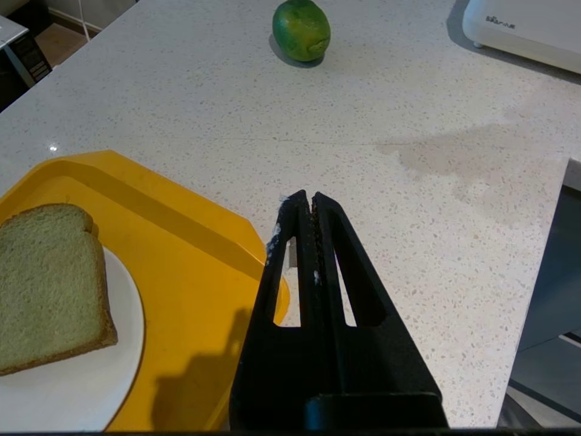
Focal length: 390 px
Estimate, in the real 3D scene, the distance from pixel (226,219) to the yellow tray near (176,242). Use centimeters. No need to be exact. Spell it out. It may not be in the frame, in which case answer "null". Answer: Six centimetres.
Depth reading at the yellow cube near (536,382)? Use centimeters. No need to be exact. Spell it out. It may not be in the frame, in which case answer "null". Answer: null
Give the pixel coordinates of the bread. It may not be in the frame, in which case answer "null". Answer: (40,287)
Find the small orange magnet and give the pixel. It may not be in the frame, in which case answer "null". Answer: null
